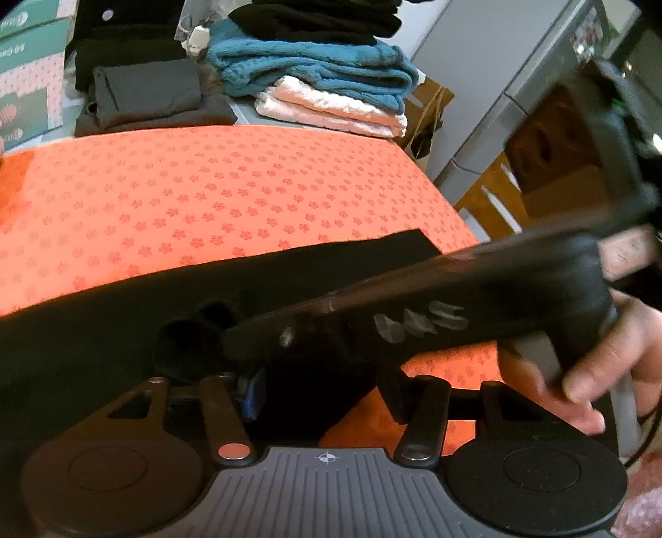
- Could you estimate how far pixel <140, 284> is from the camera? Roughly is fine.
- I'd estimate 19 centimeters.
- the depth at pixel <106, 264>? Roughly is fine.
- Roughly 19 centimeters from the viewpoint.
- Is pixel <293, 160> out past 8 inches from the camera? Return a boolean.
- true
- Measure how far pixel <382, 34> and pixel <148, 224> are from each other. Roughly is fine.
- It comes to 48 centimeters.
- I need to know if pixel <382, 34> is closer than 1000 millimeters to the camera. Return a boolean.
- true
